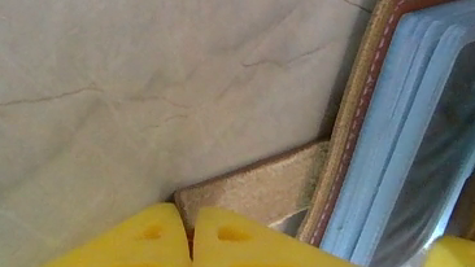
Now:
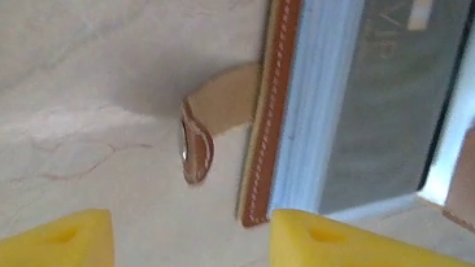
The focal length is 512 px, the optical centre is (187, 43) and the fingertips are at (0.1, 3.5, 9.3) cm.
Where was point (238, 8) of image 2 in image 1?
[230, 94]
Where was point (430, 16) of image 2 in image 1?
out of view
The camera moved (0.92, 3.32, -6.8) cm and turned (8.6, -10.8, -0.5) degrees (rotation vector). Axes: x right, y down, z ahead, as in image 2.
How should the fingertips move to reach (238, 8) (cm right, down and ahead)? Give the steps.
Same point in image 1: (230, 94)
Lens distortion: small
Corrected for the turn = (230, 94) rotated by (-8.6, 10.8, 0.5) degrees = (332, 178)
Parallax in y = 178 - 8 = 170 px
Pixels from centre = 178 - 43 = 135 px
Depth = (focal length * move down - pixels from centre * move ahead) / parallax = (512 * 3.32 - 135 * (-6.8)) / 170 = (1699.84 - (-918)) / 170 = 2617.84 / 170 = 15.4 cm
Right of the camera = (x - centre x) * depth / focal length = (238 - 187) * 15.4 / 512 = 1.5 cm
Down from the camera = (y - centre y) * depth / focal length = (8 - 43) * 15.4 / 512 = -1.1 cm
Offset = (right, down, depth) - fingertips = (1.5, -1.1, 15.4) - (0.1, 3.5, 9.3) = (1.4, -4.6, 6.1) cm
Would closing now pinch that exact spot? no
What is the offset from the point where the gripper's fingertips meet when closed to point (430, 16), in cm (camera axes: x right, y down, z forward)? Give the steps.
Same point in image 1: out of view, so can't triangulate
Estimated depth ~ 16.9 cm
Right of the camera = (x - centre x) * depth / focal length = (430 - 187) * 16.9 / 512 = 8.0 cm
Down from the camera = (y - centre y) * depth / focal length = (16 - 43) * 16.9 / 512 = -0.9 cm
Offset = (right, down, depth) - fingertips = (8.0, -0.9, 16.9) - (0.1, 3.5, 9.3) = (7.9, -4.4, 7.6) cm
Would closing now pinch that exact spot? no
